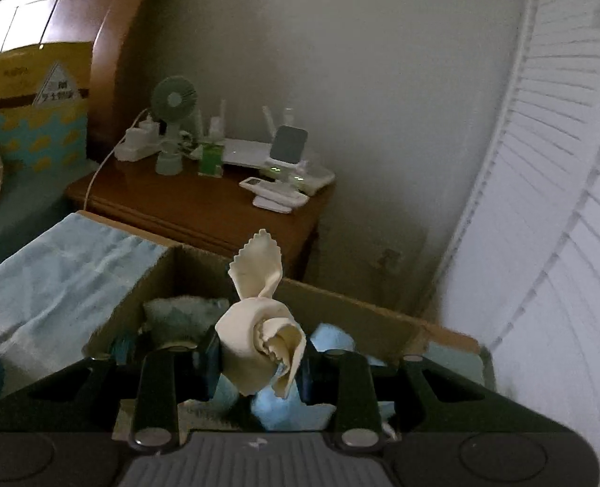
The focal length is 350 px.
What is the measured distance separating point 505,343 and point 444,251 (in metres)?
0.521

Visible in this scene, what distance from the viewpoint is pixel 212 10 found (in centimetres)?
73.2

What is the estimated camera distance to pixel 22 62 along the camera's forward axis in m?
0.501

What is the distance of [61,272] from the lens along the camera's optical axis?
1.071 ft

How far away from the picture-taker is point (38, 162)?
63.3cm

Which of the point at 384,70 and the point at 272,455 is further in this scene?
the point at 384,70

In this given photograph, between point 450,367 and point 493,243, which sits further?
point 493,243

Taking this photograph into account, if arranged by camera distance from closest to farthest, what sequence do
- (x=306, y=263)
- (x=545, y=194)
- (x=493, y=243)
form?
1. (x=545, y=194)
2. (x=493, y=243)
3. (x=306, y=263)

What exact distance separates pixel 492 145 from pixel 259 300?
748mm

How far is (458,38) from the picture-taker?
0.642 metres

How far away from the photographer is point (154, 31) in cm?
74.3

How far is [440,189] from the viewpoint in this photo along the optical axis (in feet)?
2.691

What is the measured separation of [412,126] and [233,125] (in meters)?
0.452

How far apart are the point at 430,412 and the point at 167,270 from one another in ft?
0.868

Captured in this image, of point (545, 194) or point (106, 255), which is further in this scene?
point (545, 194)

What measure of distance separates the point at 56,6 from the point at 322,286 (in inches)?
46.69

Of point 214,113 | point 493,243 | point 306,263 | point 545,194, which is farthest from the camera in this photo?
point 306,263

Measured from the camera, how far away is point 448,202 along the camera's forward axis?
819mm

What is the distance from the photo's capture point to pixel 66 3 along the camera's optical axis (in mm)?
656

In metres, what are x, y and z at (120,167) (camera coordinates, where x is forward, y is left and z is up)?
(0.698, 0.394, 0.173)

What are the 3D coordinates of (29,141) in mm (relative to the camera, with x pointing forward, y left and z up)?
(597, 599, 242)

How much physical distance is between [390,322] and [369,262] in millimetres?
695

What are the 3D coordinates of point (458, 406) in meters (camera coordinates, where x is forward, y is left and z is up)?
(0.065, -0.035, -0.034)
